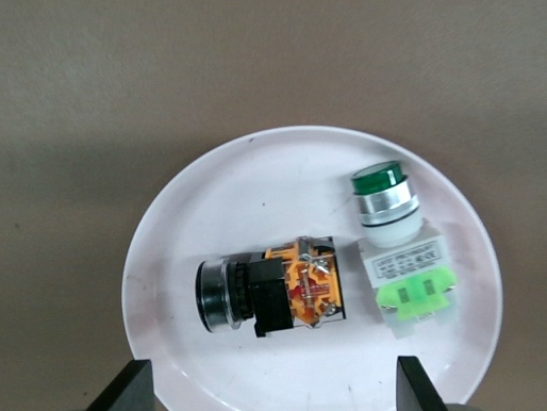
orange switch visible = yes
white plate position in the image = [226, 184]
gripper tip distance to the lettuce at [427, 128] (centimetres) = not in the image
